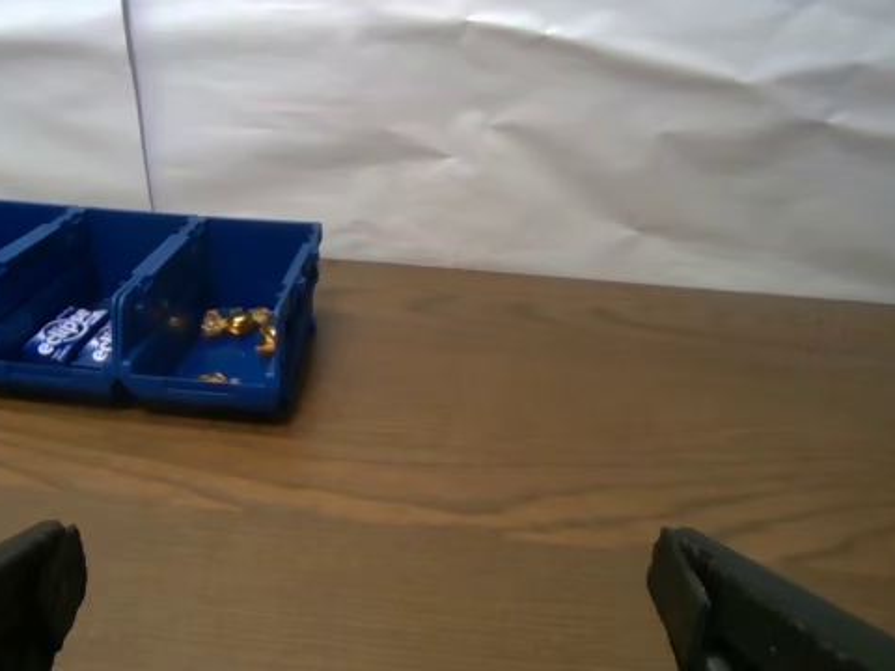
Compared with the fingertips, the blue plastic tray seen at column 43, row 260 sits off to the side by 24.1 centimetres left.
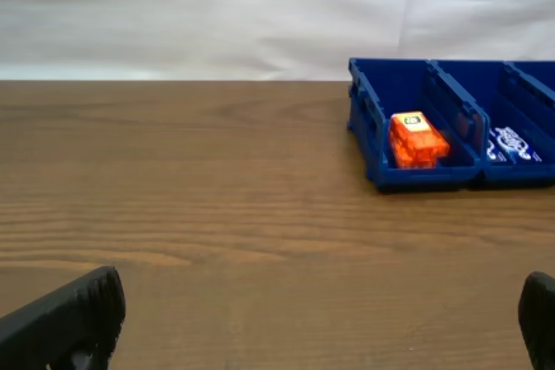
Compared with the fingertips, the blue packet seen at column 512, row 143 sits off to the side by 18.2 centimetres right.
